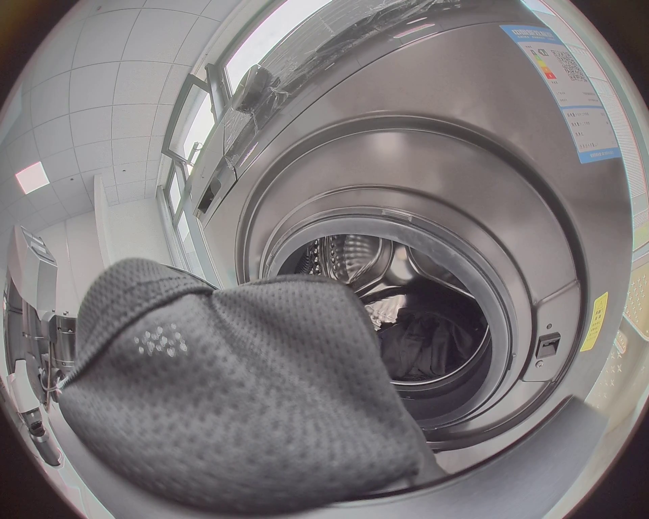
Input: Give the depth of the surface at (410, 204) relative to the camera. In cm, please. Answer in a sentence.
Output: Looking through the camera, the surface at (410, 204) is about 11.5 centimeters away.
Input: How far away does the surface at (268, 227) sit from the point where this was shot? In cm, please. Answer in a sentence.
Output: From the look of it, the surface at (268, 227) is 21.1 centimeters from the camera.
Input: Depth reading at the surface at (181, 240)? In cm, please. Tell me briefly.
Output: The camera depth at the surface at (181, 240) is 261.4 centimeters.
Input: Now determine: the surface at (428, 306) or the surface at (410, 206), which is farther from the camera? Answer in a sentence.
Output: Between the surface at (428, 306) and the surface at (410, 206), the more distant from the lens is the surface at (428, 306).
Input: Does the surface at (277, 232) fall at a range of less than 10 centimeters from the camera? (yes/no)
Output: No
Input: please estimate depth for the surface at (445, 316)
In cm, please. Tell me briefly.
Output: The camera depth at the surface at (445, 316) is 25.6 centimeters.
Input: Roughly how far is the surface at (277, 232) from the surface at (410, 206) in the actual scene? In cm, please. Answer in a sentence.
Output: The 3D distance between the surface at (277, 232) and the surface at (410, 206) comes to 14.8 centimeters.
